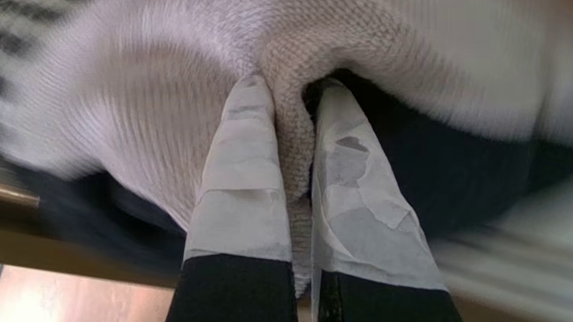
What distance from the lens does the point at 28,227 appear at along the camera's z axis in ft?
2.172

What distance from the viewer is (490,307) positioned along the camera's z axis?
0.844 m

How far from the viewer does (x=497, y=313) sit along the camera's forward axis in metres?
0.836

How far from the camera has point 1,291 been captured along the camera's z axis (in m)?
2.211

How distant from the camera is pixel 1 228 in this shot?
0.629 meters

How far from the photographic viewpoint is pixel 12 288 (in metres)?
2.142

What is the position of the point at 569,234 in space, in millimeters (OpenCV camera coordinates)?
(382, 98, 725)

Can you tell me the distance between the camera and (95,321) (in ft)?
5.301

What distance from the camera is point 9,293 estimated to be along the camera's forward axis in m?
2.151

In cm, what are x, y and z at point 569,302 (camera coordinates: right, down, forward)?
(37.2, 18.5, 71.4)

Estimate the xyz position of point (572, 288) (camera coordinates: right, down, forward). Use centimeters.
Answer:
(37.6, 16.7, 71.2)

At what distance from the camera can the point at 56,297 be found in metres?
1.841
